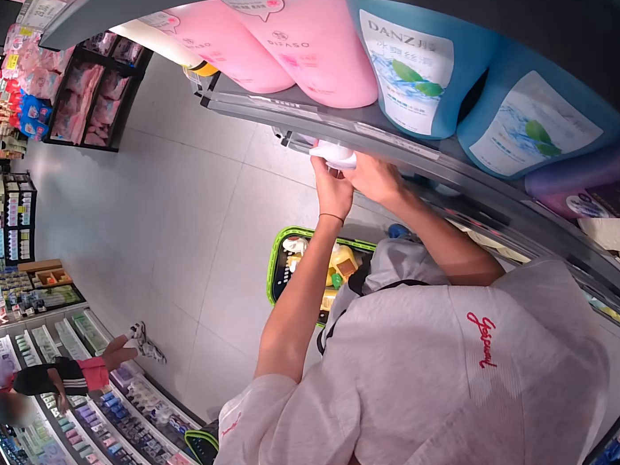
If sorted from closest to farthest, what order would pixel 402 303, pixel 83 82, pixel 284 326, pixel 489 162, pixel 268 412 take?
pixel 489 162 < pixel 268 412 < pixel 402 303 < pixel 284 326 < pixel 83 82

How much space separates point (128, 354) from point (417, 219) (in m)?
2.351

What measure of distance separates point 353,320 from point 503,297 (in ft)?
0.735

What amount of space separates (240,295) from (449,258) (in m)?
1.496

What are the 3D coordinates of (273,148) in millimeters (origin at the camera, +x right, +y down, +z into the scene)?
(-214, -499, 1570)

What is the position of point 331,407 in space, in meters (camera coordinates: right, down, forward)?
(0.023, 0.169, 0.225)

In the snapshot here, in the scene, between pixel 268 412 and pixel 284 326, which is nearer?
pixel 268 412

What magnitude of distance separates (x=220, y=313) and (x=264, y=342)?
1.496 metres

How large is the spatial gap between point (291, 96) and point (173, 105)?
6.443 feet

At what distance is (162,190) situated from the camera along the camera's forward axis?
190.9 cm

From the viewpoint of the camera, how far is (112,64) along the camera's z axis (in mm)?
1687

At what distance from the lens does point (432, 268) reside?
44.1 centimetres

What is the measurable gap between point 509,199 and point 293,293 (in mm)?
327

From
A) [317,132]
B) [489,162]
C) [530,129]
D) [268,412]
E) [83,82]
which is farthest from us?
[83,82]

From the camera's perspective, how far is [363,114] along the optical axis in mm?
315

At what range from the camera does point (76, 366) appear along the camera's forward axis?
1202 mm

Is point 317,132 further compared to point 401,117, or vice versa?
point 317,132

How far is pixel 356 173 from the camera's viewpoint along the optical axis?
1.385ft

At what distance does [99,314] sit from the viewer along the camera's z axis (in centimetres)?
231.6

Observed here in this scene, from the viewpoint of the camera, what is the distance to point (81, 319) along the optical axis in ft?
6.842

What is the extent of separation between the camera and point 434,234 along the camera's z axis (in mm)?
371

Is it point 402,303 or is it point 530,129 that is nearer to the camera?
point 530,129

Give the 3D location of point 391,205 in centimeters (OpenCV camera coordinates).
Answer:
(12.2, -4.0, 39.8)
